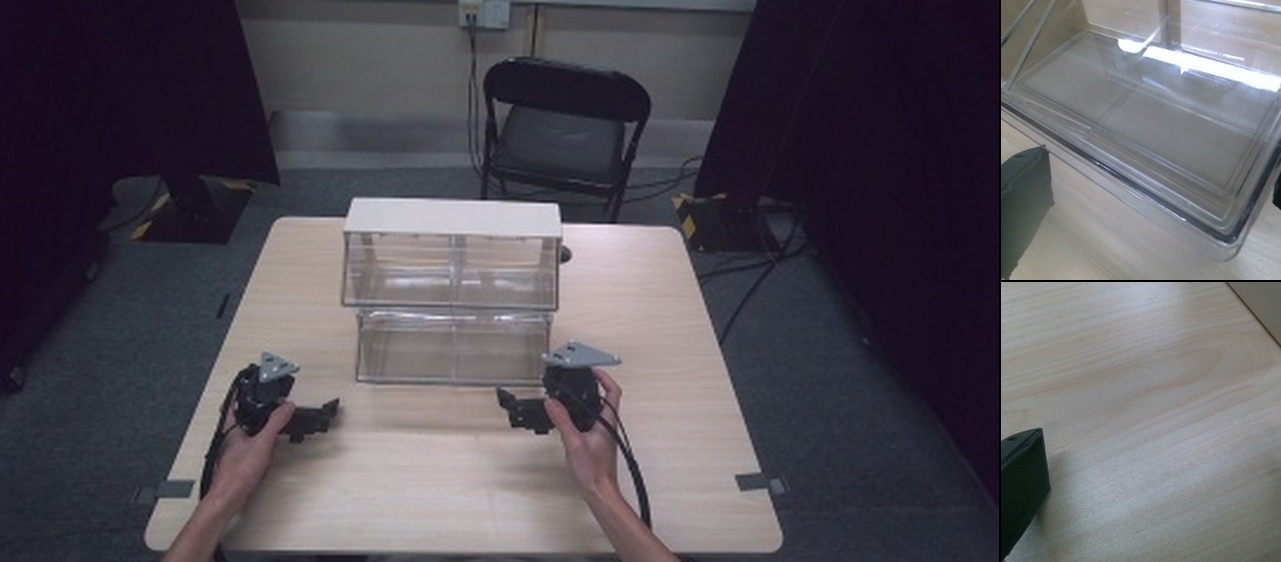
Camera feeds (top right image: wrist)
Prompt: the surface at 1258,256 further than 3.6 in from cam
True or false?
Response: true

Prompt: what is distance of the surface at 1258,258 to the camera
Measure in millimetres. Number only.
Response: 143

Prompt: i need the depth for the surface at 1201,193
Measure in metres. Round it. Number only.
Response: 0.17

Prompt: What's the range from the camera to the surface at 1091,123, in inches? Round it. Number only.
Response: 9

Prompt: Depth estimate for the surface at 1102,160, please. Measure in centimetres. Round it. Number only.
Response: 10

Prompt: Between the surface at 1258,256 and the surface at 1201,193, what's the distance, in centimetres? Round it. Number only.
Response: 5

